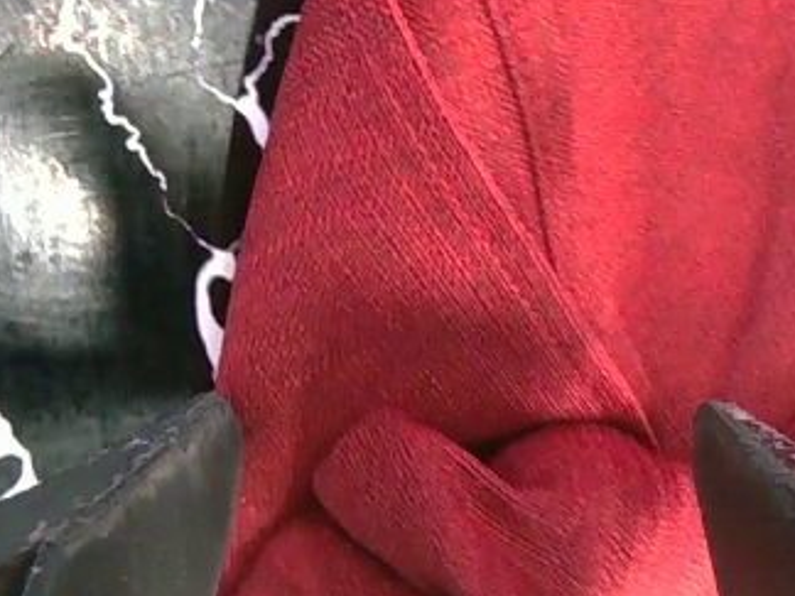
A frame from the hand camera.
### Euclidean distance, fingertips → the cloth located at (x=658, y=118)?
Distance is 3.1 inches.

